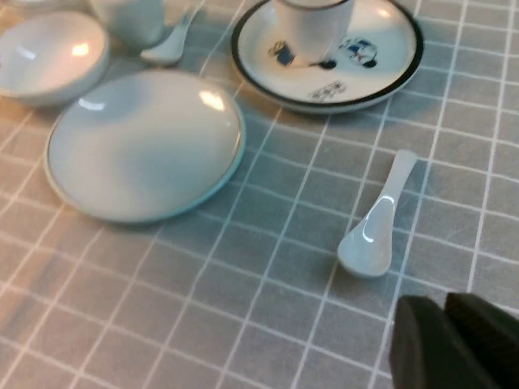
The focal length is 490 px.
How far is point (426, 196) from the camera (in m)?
0.410
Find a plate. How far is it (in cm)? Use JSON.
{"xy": [144, 150], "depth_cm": 44.5}
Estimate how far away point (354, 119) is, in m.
0.460
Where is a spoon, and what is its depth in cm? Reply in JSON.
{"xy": [365, 243], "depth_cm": 36.9}
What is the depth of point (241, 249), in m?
0.394
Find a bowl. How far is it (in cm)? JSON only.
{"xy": [53, 49], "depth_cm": 54.0}
